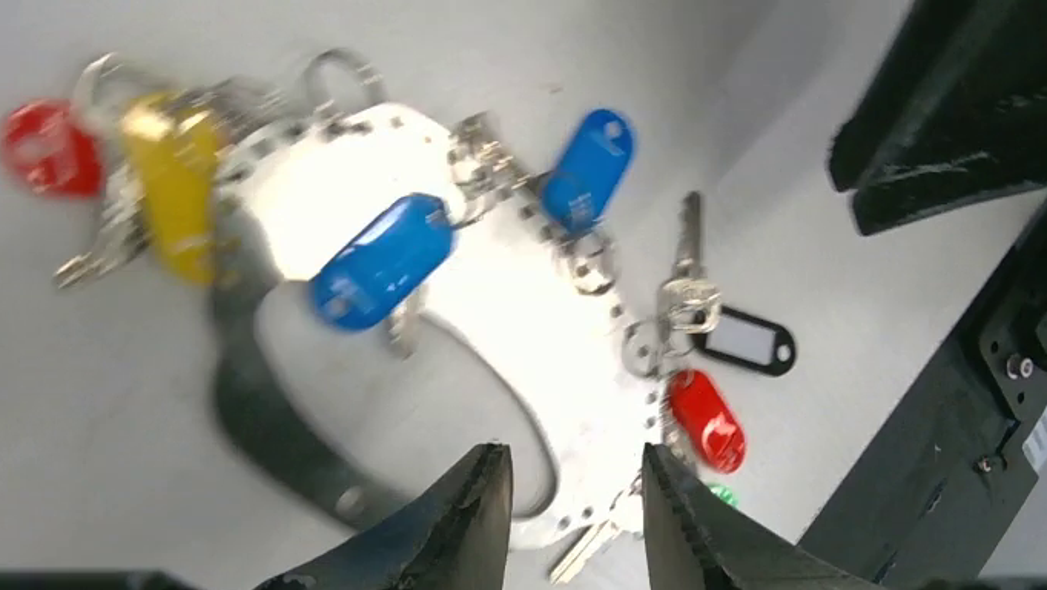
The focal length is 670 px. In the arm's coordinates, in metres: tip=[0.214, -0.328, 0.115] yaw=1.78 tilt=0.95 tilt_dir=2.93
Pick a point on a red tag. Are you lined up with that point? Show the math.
Red tag: at (45, 146)
Spot straight below the gripper: (450, 421)
Error right in the picture ≈ -0.108 m
Error up in the picture ≈ 0.076 m
Picture right, in the arm's axes = (cos(yaw), sin(yaw)) = (cos(1.78), sin(1.78)) = (-0.208, 0.978)
Picture up, in the arm's axes = (-sin(yaw), cos(yaw)) = (-0.978, -0.208)
Move = error right * picture right + error up * picture up = -0.108 * (-0.208, 0.978) + 0.076 * (-0.978, -0.208) = (-0.052, -0.121) m
New position = tip + move = (0.214, -0.328) + (-0.052, -0.121) = (0.162, -0.449) m
Length of the move = sqrt((-0.052)^2 + (-0.121)^2) = 0.132 m
Lined up (within 0.02 m)? 0.132 >= 0.02, so no
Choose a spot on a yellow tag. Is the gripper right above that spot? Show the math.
Yellow tag: at (172, 142)
Spot straight below the gripper: (450, 421)
Error right in the picture ≈ -0.079 m
Error up in the picture ≈ 0.077 m
Picture right, in the arm's axes = (cos(yaw), sin(yaw)) = (cos(1.78), sin(1.78)) = (-0.208, 0.978)
Picture up, in the arm's axes = (-sin(yaw), cos(yaw)) = (-0.978, -0.208)
Move = error right * picture right + error up * picture up = -0.079 * (-0.208, 0.978) + 0.077 * (-0.978, -0.208) = (-0.059, -0.093) m
New position = tip + move = (0.214, -0.328) + (-0.059, -0.093) = (0.155, -0.421) m
Length of the move = sqrt((-0.059)^2 + (-0.093)^2) = 0.110 m
Lined up (within 0.02 m)? 0.110 >= 0.02, so no
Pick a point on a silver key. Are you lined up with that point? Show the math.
Silver key: at (688, 295)
Spot straight below the gripper: (450, 421)
Error right in the picture ≈ 0.094 m
Error up in the picture ≈ 0.046 m
Picture right, in the arm's axes = (cos(yaw), sin(yaw)) = (cos(1.78), sin(1.78)) = (-0.208, 0.978)
Picture up, in the arm's axes = (-sin(yaw), cos(yaw)) = (-0.978, -0.208)
Move = error right * picture right + error up * picture up = 0.094 * (-0.208, 0.978) + 0.046 * (-0.978, -0.208) = (-0.065, 0.082) m
New position = tip + move = (0.214, -0.328) + (-0.065, 0.082) = (0.149, -0.246) m
Length of the move = sqrt((-0.065)^2 + 0.082^2) = 0.105 m
Lined up (within 0.02 m)? 0.105 >= 0.02, so no
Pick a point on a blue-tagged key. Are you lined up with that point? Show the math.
Blue-tagged key: at (398, 249)
Spot straight below the gripper: (450, 421)
Error right in the picture ≈ -0.021 m
Error up in the picture ≈ 0.054 m
Picture right, in the arm's axes = (cos(yaw), sin(yaw)) = (cos(1.78), sin(1.78)) = (-0.208, 0.978)
Picture up, in the arm's axes = (-sin(yaw), cos(yaw)) = (-0.978, -0.208)
Move = error right * picture right + error up * picture up = -0.021 * (-0.208, 0.978) + 0.054 * (-0.978, -0.208) = (-0.048, -0.032) m
New position = tip + move = (0.214, -0.328) + (-0.048, -0.032) = (0.166, -0.360) m
Length of the move = sqrt((-0.048)^2 + (-0.032)^2) = 0.058 m
Lined up (within 0.02 m)? 0.058 >= 0.02, so no
